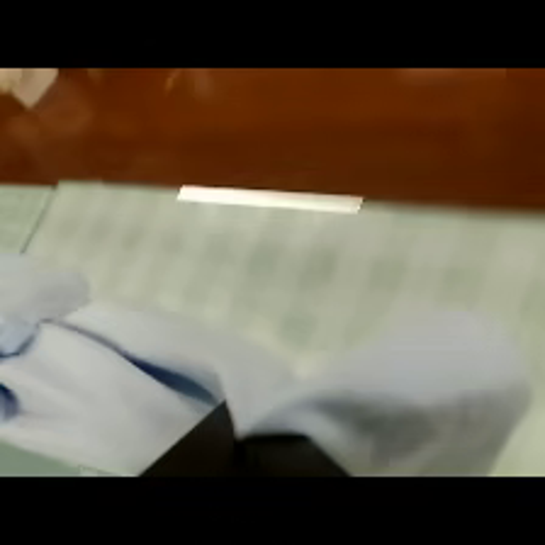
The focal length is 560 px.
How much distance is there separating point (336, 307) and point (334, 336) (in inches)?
1.33

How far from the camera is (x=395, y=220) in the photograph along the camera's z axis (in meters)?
0.62

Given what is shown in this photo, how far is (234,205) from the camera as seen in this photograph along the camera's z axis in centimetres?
74.2

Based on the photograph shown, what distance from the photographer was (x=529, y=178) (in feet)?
1.87

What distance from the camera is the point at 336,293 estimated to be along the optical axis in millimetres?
616

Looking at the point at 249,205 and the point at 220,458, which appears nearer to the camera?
the point at 220,458

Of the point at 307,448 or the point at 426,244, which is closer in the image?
the point at 307,448

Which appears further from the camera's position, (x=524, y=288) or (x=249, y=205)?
(x=249, y=205)

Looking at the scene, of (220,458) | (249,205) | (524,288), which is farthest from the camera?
(249,205)

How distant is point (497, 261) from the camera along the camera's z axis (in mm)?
545

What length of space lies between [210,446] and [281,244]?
1.791 feet

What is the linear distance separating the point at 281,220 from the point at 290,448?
0.57m

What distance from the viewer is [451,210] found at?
59.3cm

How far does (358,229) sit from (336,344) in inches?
5.41

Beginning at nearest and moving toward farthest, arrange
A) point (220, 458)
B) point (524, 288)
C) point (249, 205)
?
point (220, 458)
point (524, 288)
point (249, 205)

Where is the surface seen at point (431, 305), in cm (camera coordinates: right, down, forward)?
(19.6, 0.3, 56.1)

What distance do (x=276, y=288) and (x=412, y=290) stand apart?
6.18 inches

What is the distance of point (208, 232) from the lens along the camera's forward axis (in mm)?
743

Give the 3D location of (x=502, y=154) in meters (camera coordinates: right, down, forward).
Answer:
(0.280, -0.157, 0.591)

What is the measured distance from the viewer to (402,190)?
63.1cm

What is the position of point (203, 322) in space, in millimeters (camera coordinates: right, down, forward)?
(-41, 24, 684)

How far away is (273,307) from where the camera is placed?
2.126 ft
